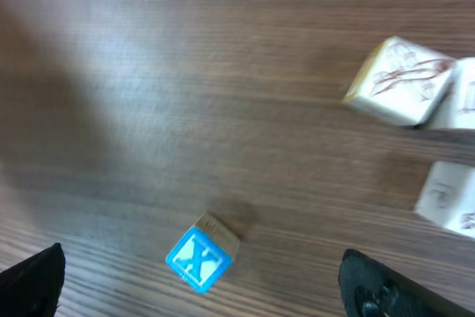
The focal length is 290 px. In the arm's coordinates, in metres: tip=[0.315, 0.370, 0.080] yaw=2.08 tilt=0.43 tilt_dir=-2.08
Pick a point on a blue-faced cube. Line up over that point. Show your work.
Blue-faced cube: pixel (200, 259)
Spot straight below the gripper: (235, 204)
Gap right in the image: about -0.015 m
Gap up in the image: about -0.025 m
Image right, in the arm's axes = (cos(yaw), sin(yaw)) = (cos(2.08), sin(2.08)) = (-0.487, 0.873)
Image up, in the arm's axes = (-sin(yaw), cos(yaw)) = (-0.873, -0.487)
Move = gap right * image right + gap up * image up = -0.015 * (-0.487, 0.873) + (-0.025) * (-0.873, -0.487) = (0.029, -0.001) m
Goal = tip + move = (0.315, 0.370) + (0.029, -0.001) = (0.344, 0.369) m
Length of the move = sqrt(0.029^2 + (-0.001)^2) = 0.029 m
Lined up to begin with (within 0.02 m)? 0.029 >= 0.02, so no
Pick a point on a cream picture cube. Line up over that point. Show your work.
Cream picture cube: pixel (452, 202)
Spot straight below the gripper: (235, 204)
Gap right in the image: about 0.103 m
Gap up in the image: about 0.014 m
Image right, in the arm's axes = (cos(yaw), sin(yaw)) = (cos(2.08), sin(2.08)) = (-0.487, 0.873)
Image up, in the arm's axes = (-sin(yaw), cos(yaw)) = (-0.873, -0.487)
Move = gap right * image right + gap up * image up = 0.103 * (-0.487, 0.873) + 0.014 * (-0.873, -0.487) = (-0.062, 0.083) m
Goal = tip + move = (0.315, 0.370) + (-0.062, 0.083) = (0.253, 0.453) m
Length of the move = sqrt((-0.062)^2 + 0.083^2) = 0.104 m
Lined up to begin with (within 0.02 m)? 0.104 >= 0.02, so no
